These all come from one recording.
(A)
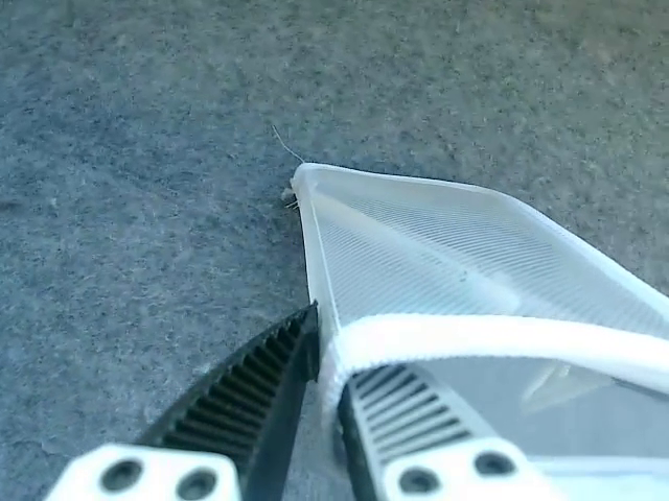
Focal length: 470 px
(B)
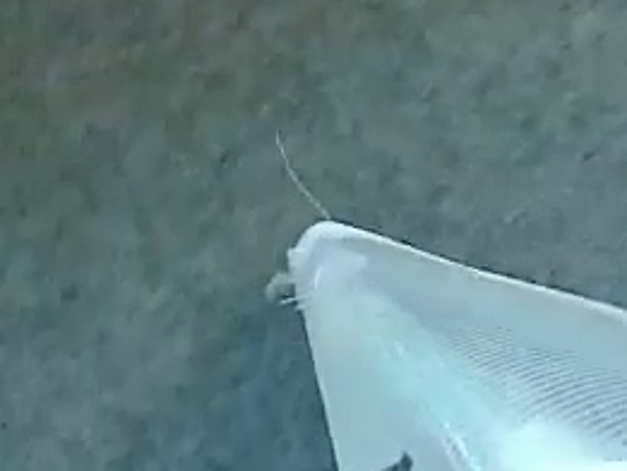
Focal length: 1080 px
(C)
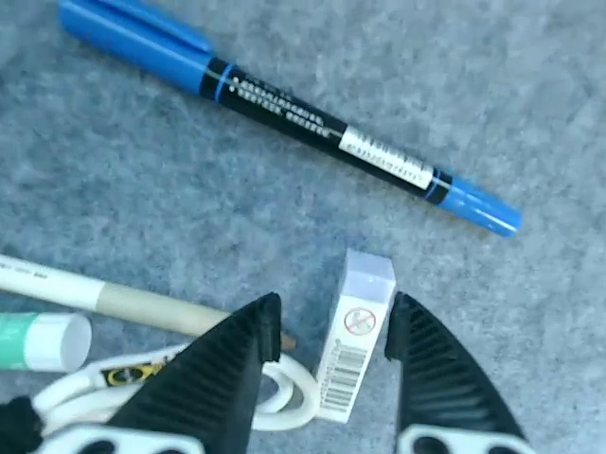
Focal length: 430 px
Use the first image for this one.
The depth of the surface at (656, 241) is 31.0 centimetres.
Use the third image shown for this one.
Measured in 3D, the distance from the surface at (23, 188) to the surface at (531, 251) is 16.8 centimetres.
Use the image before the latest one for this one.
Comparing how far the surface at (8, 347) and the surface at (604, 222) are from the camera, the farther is the surface at (8, 347).
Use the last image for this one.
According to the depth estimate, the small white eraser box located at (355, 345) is 13.8 centimetres from the camera.
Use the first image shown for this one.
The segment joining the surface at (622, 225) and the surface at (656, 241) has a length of 2.5 centimetres.
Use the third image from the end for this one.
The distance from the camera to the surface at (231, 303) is 27.2 centimetres.
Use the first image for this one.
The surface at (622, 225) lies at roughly 31.0 centimetres from the camera.
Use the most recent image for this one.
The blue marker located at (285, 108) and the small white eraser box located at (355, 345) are 7.7 centimetres apart.
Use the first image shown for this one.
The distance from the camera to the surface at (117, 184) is 28.1 centimetres.
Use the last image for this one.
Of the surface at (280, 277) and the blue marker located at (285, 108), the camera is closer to the blue marker located at (285, 108).
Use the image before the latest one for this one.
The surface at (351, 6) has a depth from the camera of 41.3 centimetres.
